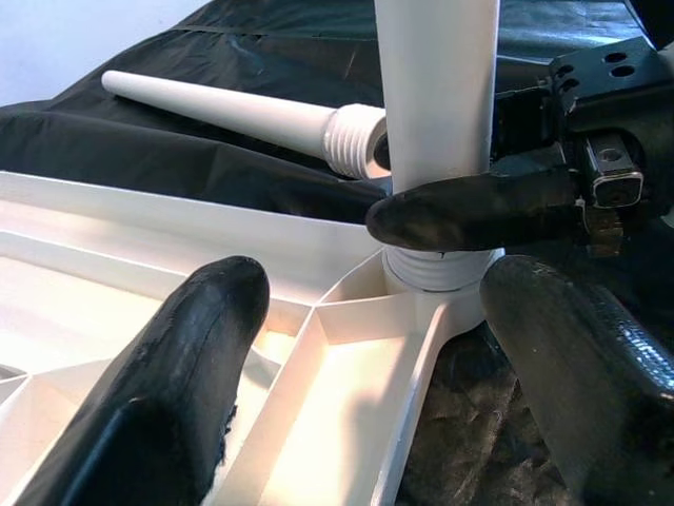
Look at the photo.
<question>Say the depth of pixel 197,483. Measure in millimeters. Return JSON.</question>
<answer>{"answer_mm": 65}</answer>
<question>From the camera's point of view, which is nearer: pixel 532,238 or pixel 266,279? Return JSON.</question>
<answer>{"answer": "pixel 266,279"}</answer>
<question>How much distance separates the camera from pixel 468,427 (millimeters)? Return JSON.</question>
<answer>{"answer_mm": 171}</answer>
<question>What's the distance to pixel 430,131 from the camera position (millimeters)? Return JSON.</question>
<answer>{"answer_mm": 144}</answer>
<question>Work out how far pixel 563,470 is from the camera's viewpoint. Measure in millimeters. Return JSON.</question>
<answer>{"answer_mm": 74}</answer>
